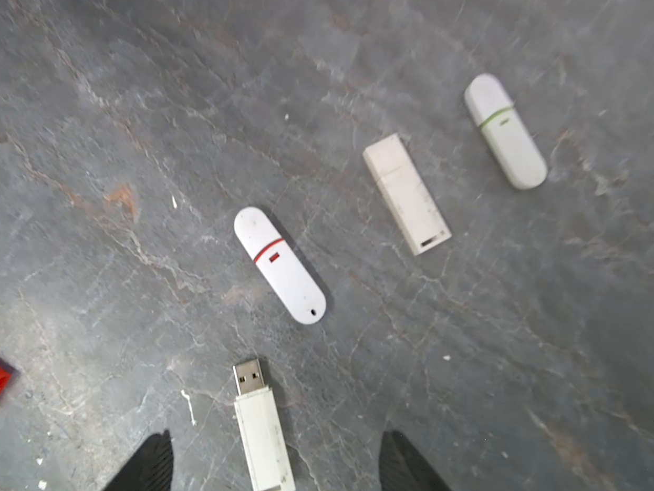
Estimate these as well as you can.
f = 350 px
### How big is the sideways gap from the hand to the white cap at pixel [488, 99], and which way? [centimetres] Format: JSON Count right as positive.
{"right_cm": 10.8}

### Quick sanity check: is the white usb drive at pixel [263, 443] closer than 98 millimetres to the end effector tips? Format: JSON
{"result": true}

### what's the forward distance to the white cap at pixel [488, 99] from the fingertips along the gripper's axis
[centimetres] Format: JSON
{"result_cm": 13.4}

